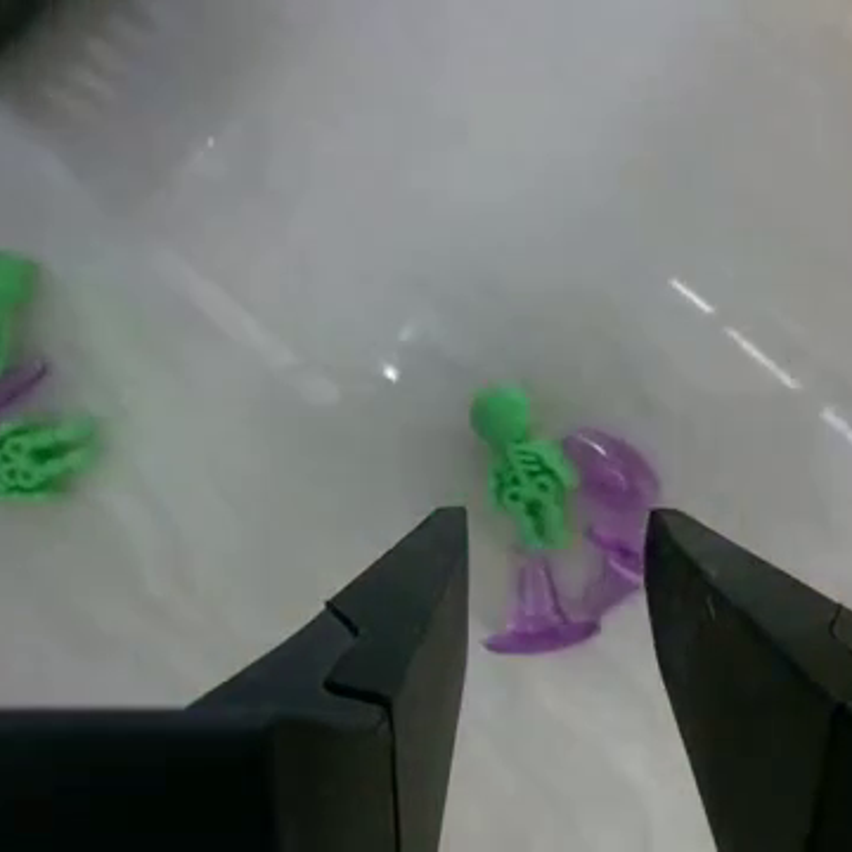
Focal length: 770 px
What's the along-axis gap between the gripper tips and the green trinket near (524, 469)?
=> approximately 4.6cm
